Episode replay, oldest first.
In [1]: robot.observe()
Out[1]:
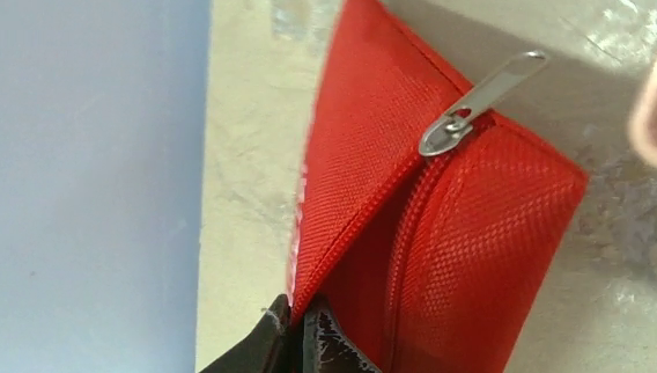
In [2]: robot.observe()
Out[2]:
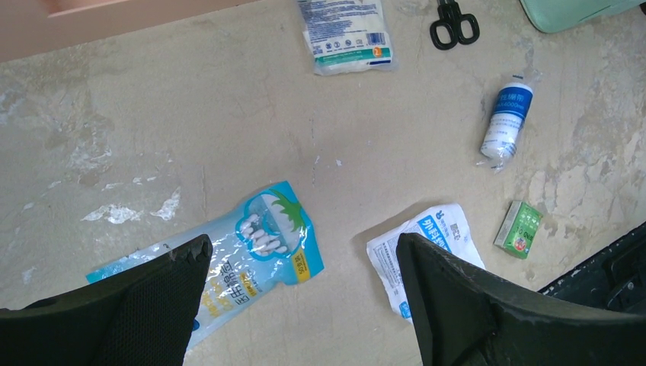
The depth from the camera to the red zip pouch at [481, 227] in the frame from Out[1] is 12.0 centimeters.
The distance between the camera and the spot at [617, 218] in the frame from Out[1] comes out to 14.9 centimeters.
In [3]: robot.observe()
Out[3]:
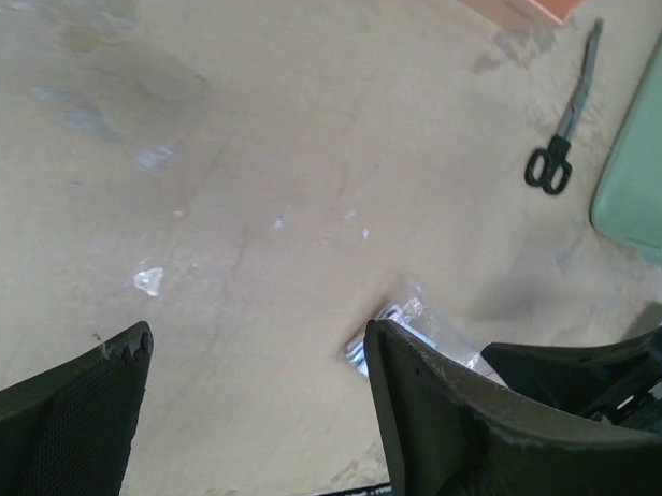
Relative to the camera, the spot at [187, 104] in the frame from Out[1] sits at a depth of 30.9 centimeters.
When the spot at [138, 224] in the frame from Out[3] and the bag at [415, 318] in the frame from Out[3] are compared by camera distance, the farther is the bag at [415, 318] in the frame from Out[3].
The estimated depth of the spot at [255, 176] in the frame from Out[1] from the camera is 26.9 centimeters.
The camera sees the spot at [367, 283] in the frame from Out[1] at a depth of 12.5 centimeters.
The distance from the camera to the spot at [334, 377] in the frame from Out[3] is 35.9 centimeters.
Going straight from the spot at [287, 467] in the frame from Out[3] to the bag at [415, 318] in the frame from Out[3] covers 15.7 centimeters.
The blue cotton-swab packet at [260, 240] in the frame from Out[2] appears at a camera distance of 27.6 centimeters.
